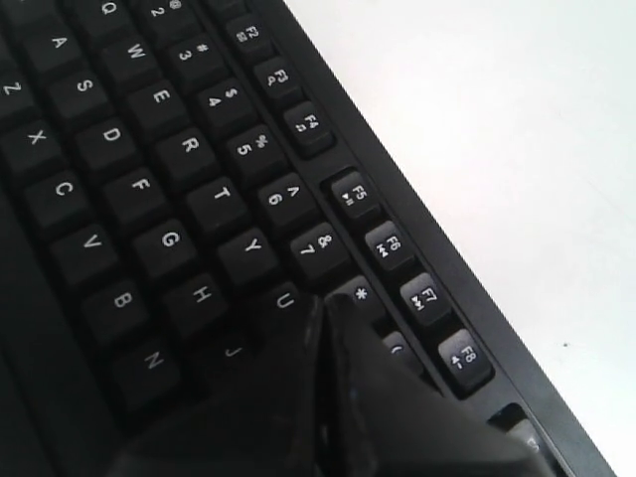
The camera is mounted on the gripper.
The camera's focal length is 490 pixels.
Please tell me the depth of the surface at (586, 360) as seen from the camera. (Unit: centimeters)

16.9

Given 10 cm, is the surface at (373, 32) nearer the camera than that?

No

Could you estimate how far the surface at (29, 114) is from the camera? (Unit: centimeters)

15.0

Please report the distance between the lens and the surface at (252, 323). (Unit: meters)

0.137

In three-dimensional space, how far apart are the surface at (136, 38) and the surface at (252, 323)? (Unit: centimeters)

9.9

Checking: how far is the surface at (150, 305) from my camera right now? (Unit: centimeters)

13.6

